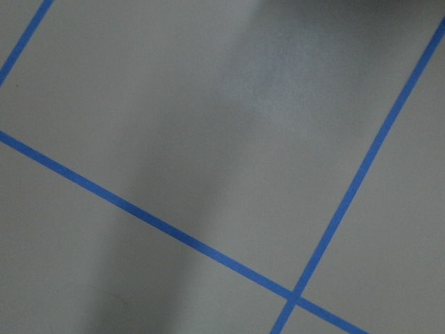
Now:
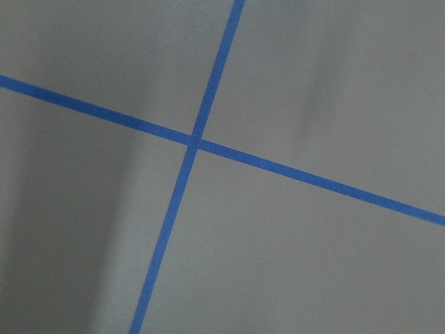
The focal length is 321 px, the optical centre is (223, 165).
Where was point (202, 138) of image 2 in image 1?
[301, 296]
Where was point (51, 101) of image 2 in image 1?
[185, 243]
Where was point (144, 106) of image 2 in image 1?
[258, 260]
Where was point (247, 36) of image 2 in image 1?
[355, 217]
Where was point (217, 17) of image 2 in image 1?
[333, 198]
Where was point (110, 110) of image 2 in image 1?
[230, 259]
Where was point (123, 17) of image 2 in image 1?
[256, 185]
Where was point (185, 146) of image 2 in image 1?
[285, 300]
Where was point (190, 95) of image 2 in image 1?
[299, 258]
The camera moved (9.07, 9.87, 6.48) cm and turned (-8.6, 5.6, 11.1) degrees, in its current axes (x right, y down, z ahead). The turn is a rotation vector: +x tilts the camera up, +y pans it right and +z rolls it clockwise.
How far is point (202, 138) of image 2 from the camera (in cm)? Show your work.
Match in image 1: (301, 296)
Lens distortion: small
Corrected for the turn = (301, 296) rotated by (8.6, -5.6, -11.1) degrees = (284, 228)
Parallax in y = 228 - 138 = 90 px
Pixels from centre = 228 - 165 = 63 px
Depth = (focal length * move down - pixels from centre * move ahead) / parallax = (321 * 9.87 - 63 * 6.48) / 90 = (3168.27 - 408.24) / 90 = 2760.03 / 90 = 30.7 cm
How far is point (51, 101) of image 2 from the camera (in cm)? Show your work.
Match in image 1: (185, 243)
Lens distortion: small
Corrected for the turn = (185, 243) rotated by (8.6, -5.6, -11.1) degrees = (165, 203)
Parallax in x = 165 - 51 = 114 px
Pixels from centre = 165 - 223 = -58 px
Depth = (focal length * move right - pixels from centre * move ahead) / parallax = (321 * 9.07 - (-58) * 6.48) / 114 = (2911.47 - (-375.84)) / 114 = 3287.31 / 114 = 28.8 cm
